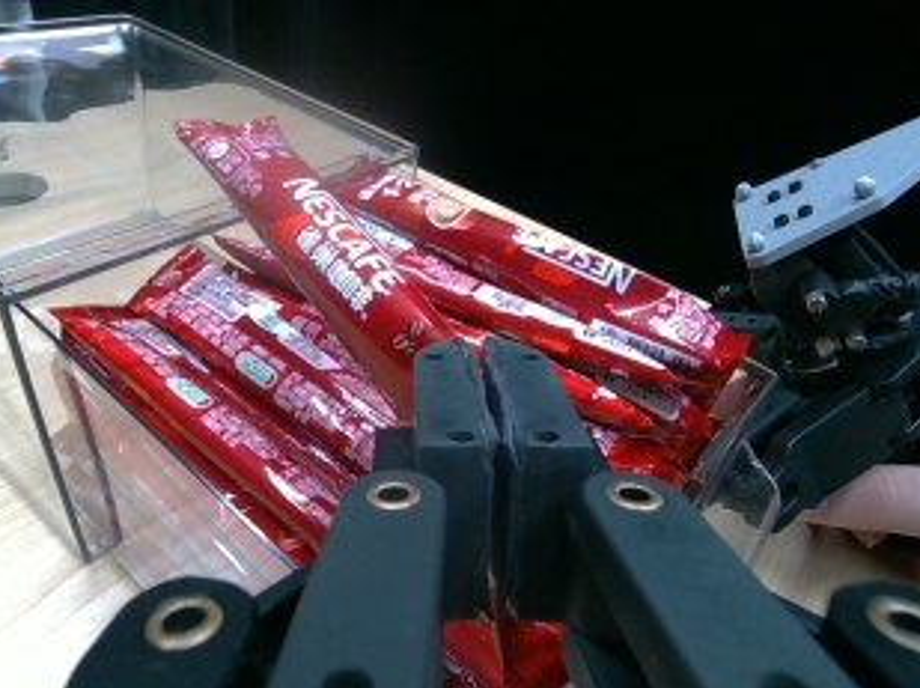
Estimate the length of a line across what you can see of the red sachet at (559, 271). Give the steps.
Actual size ≈ 12.9 cm
Endpoints: (383, 176), (734, 365)
Size in pixels = sqrt((734 - 383)^2 + (365 - 176)^2) = 399 px
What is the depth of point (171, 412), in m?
0.15
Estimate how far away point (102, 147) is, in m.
0.33
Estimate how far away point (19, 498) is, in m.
0.23
